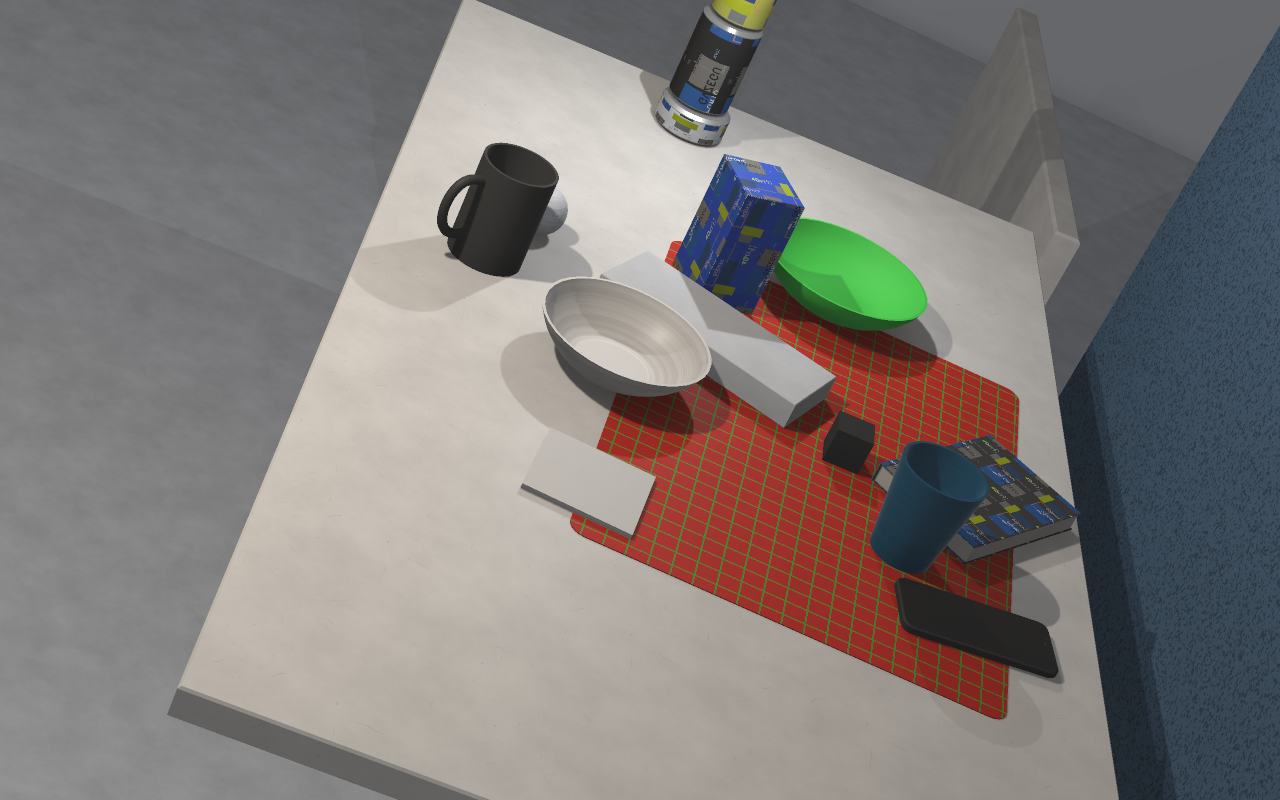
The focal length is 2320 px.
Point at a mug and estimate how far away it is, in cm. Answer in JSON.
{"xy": [499, 209], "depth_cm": 220.5}
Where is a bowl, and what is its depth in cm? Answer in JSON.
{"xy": [623, 337], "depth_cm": 222.8}
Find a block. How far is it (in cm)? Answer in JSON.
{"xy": [848, 442], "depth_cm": 218.9}
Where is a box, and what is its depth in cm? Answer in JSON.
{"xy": [734, 343], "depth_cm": 226.1}
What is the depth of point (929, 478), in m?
2.119
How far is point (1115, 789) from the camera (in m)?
1.947
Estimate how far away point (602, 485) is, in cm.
200.7
